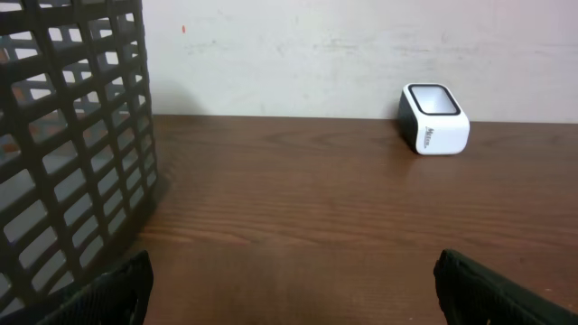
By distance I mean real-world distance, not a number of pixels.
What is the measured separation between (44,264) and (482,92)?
705 millimetres

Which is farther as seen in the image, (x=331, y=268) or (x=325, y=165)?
(x=325, y=165)

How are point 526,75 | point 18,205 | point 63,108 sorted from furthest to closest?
point 526,75, point 63,108, point 18,205

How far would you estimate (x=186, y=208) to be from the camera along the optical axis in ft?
1.200

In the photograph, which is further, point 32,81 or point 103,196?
point 103,196

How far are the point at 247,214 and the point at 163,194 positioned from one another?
0.401ft

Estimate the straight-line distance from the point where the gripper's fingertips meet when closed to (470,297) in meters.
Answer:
0.052

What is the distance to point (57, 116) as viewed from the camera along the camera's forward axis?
0.187m

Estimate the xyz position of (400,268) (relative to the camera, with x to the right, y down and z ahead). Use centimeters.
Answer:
(11.1, 10.7, 29.6)

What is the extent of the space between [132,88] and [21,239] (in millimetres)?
148

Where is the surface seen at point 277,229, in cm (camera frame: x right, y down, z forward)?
(-1.5, 7.7, 34.0)

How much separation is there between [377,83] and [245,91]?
0.860 ft

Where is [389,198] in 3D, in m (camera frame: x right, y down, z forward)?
(0.132, 0.047, 0.392)

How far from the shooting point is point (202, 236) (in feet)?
1.075

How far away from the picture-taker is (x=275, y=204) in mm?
378

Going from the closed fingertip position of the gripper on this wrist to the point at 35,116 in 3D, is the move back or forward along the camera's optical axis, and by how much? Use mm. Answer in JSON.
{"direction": "forward", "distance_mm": 73}

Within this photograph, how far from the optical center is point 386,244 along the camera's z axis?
0.324 meters

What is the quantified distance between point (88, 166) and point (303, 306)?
21.0cm

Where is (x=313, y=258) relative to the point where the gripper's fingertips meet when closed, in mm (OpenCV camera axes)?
(25, 66, 210)

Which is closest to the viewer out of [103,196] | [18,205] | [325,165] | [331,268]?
[18,205]

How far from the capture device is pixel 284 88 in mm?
586

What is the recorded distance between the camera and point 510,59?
1.800 ft

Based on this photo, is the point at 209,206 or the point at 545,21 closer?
the point at 209,206

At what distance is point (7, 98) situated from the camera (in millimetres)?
151

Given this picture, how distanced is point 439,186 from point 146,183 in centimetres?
38.2

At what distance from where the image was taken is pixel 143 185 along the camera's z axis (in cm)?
31.2

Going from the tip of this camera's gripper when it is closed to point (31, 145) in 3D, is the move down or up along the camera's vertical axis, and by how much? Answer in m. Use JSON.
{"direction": "up", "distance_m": 0.044}
